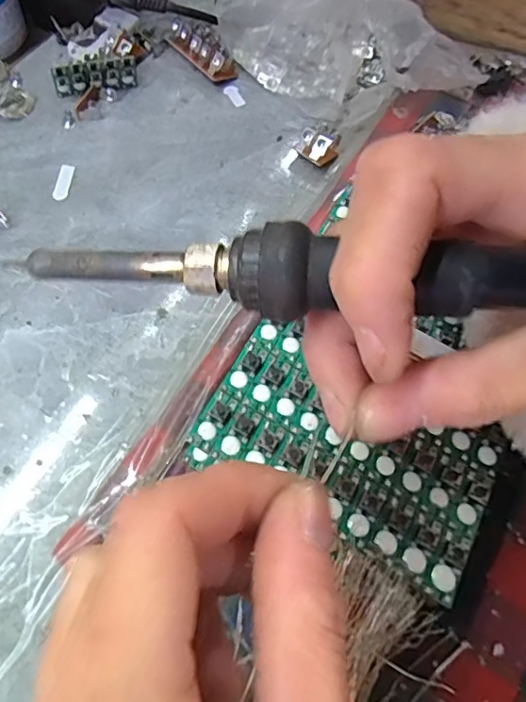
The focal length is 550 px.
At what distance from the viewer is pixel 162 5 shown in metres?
0.298

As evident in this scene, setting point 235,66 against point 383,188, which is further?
point 235,66

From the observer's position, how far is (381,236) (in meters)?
0.106

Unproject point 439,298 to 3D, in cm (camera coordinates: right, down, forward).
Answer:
(3.7, -1.2, 12.2)

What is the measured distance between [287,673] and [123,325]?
17.9 centimetres

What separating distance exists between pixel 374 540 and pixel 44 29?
352 millimetres

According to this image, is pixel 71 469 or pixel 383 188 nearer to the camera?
pixel 383 188

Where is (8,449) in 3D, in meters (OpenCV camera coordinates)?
(-0.107, 0.040, 0.224)

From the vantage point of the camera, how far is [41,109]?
291 mm

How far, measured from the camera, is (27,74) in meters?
0.300

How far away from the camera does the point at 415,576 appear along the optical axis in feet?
0.603

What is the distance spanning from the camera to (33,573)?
20.9 centimetres

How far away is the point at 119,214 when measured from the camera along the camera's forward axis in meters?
0.273

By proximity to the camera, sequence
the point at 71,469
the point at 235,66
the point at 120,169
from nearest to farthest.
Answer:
the point at 71,469, the point at 120,169, the point at 235,66

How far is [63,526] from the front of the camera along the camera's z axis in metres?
0.216

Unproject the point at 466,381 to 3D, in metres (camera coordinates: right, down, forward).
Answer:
(0.044, 0.006, 0.127)

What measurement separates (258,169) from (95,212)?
0.302 feet

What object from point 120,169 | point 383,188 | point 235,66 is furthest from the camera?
point 235,66

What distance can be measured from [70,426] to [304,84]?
23.6cm

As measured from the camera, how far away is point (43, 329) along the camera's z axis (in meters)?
0.245

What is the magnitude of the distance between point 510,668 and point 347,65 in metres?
0.300

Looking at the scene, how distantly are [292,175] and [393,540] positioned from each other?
191 mm

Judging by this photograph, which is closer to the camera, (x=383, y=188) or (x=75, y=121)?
(x=383, y=188)
